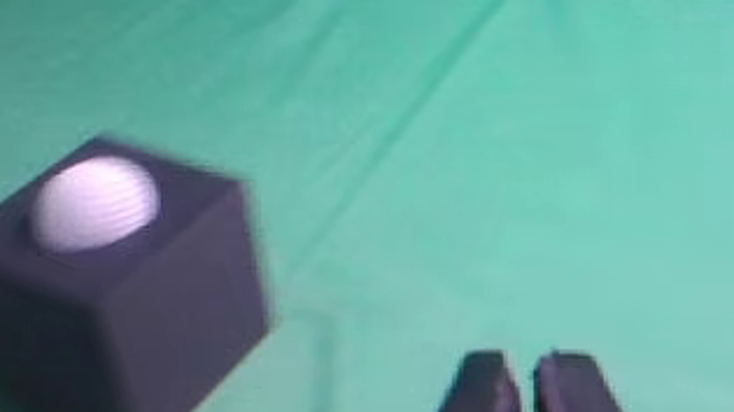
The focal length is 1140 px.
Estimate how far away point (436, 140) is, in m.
0.615
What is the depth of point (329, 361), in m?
0.483
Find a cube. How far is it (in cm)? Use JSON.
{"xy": [117, 296], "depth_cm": 40.6}
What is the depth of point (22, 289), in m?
0.418
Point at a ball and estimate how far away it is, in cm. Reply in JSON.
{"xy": [94, 208], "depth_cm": 43.1}
